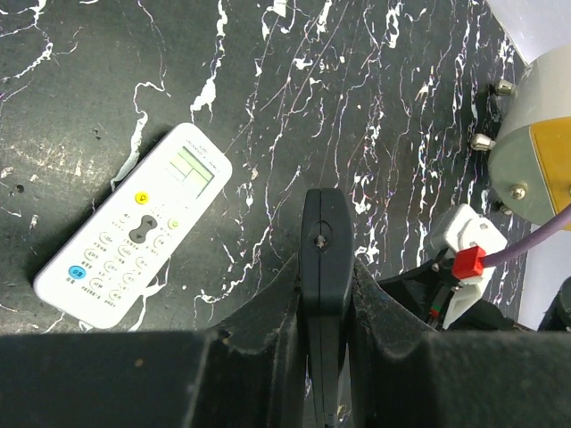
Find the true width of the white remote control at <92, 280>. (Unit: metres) roughly 0.049 metres
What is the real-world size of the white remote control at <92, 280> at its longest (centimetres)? I'd say 12.9 centimetres.
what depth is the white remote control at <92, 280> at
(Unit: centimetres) Roughly 21.1 centimetres.
